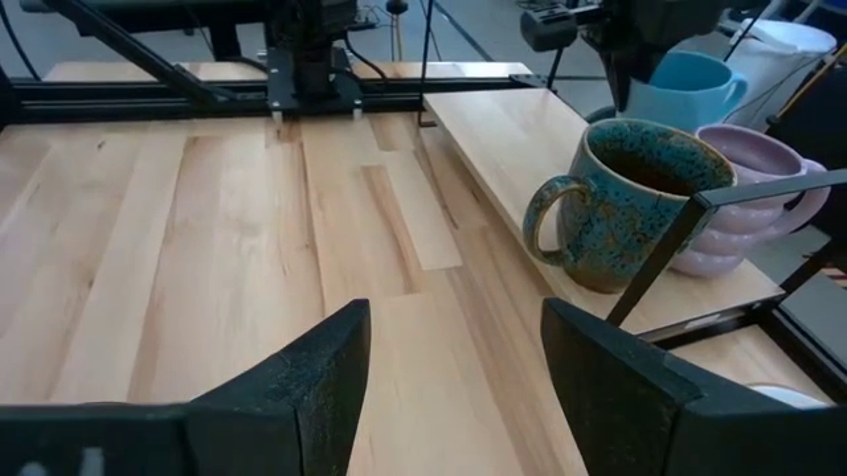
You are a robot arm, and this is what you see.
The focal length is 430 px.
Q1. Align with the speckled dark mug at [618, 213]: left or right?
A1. Right

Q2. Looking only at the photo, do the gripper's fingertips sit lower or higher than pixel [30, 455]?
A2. Higher

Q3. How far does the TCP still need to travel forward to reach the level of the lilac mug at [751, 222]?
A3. 210 millimetres

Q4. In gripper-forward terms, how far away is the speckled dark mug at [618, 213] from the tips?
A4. 170 millimetres

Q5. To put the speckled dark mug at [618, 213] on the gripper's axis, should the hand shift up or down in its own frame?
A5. Down

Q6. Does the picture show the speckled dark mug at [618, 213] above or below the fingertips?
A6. Above

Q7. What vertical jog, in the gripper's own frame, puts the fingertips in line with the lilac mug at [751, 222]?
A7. Down 44 millimetres

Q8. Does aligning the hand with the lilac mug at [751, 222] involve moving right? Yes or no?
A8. Yes

